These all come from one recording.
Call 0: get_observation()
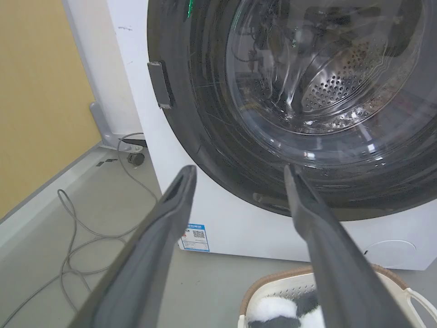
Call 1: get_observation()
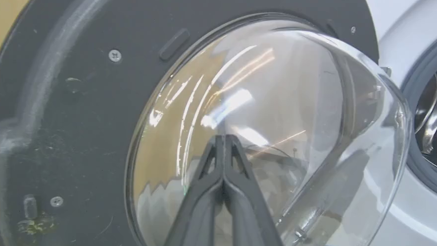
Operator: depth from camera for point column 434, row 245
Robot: 41.6 cm
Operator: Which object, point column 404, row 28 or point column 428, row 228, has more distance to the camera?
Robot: point column 428, row 228
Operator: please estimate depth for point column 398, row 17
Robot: 34.4 cm
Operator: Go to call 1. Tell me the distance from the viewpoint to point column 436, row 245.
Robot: 41.3 cm
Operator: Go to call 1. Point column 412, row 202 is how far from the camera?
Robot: 43.2 cm
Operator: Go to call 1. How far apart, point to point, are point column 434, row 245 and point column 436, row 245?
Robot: 0.4 cm
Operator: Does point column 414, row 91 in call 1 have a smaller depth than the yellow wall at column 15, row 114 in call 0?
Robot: yes
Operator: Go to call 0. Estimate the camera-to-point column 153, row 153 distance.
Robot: 42.4 cm
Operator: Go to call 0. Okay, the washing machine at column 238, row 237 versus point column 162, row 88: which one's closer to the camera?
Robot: point column 162, row 88
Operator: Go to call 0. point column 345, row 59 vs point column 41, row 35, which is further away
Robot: point column 41, row 35
